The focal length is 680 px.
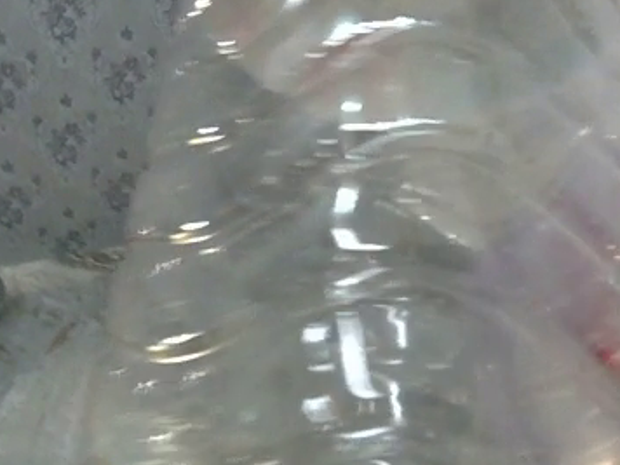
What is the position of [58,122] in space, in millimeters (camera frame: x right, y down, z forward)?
(-247, -108, 657)

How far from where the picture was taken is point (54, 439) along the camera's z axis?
497mm

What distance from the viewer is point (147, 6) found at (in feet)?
2.098

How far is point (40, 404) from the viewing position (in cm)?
52.0

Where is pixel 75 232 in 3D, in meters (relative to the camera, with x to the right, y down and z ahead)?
(-0.258, 0.000, 0.738)

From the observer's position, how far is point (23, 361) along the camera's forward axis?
55.3 centimetres

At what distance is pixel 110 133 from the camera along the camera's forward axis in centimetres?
69.4

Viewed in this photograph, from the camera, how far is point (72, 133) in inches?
26.39

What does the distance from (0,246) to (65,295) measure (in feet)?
0.408

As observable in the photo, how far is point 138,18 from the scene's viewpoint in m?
0.642

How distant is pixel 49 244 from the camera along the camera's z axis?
72.8cm

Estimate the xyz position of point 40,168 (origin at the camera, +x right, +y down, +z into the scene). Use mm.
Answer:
(-271, -65, 674)

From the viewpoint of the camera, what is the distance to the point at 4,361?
55.0cm
